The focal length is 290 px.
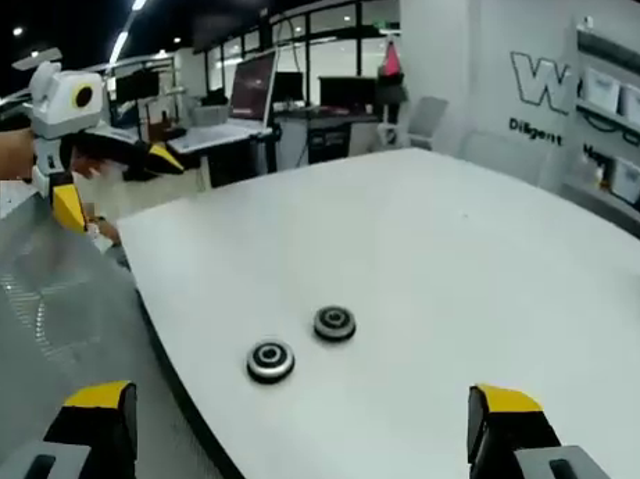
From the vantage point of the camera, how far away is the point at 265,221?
1.692 feet

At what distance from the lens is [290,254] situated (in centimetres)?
42.3

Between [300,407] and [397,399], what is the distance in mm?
85

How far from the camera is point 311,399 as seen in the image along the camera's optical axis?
22.6 cm

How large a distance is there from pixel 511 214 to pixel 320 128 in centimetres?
186.6

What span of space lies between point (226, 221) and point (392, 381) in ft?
1.29

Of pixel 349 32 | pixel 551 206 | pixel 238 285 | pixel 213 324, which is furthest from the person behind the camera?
pixel 349 32

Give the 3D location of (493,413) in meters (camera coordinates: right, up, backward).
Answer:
(0.061, -0.059, -0.075)

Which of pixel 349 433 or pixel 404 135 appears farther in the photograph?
pixel 404 135

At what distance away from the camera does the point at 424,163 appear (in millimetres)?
957

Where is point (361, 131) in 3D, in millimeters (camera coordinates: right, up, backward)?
(367, 935, -2407)

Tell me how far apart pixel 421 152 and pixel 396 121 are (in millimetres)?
1600

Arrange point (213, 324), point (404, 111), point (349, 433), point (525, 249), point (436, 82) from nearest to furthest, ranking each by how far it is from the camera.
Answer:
point (349, 433), point (213, 324), point (525, 249), point (436, 82), point (404, 111)

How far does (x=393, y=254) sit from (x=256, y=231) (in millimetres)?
226

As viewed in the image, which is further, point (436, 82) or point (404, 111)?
point (404, 111)

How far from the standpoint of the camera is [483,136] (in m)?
1.13

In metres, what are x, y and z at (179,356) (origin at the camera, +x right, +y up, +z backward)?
(-0.138, -0.116, -0.251)

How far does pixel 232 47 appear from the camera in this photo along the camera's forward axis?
4258mm

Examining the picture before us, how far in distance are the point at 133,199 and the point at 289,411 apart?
9.665 feet

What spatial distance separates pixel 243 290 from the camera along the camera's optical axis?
0.35 m

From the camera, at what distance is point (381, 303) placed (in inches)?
13.30

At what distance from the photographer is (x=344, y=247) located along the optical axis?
17.59 inches

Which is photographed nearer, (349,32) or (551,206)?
(551,206)
